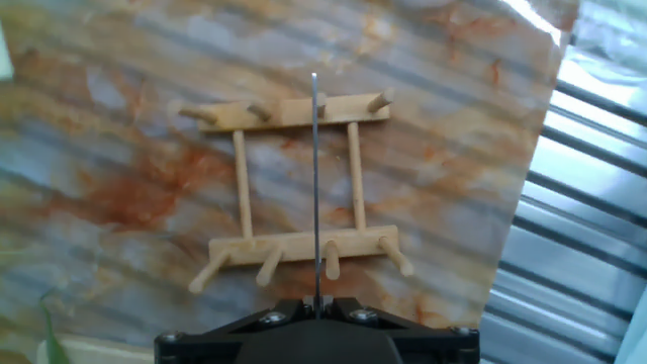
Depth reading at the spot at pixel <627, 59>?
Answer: About 38.1 cm
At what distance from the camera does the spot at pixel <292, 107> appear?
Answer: About 36.6 cm
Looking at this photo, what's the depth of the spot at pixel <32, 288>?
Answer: About 38.0 cm
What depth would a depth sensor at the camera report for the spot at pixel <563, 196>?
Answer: About 38.6 cm
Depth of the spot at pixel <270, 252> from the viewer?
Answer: About 36.5 cm
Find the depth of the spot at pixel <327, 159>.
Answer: About 37.9 cm
